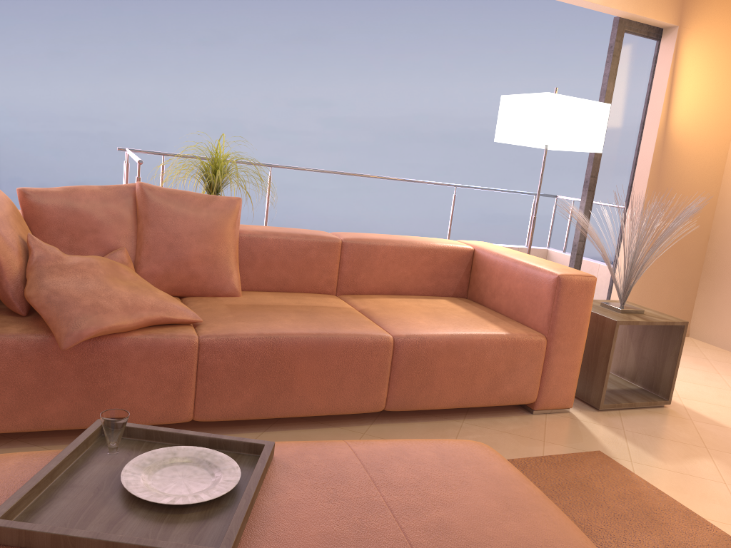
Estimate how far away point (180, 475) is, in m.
1.309
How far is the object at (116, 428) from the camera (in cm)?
139.0
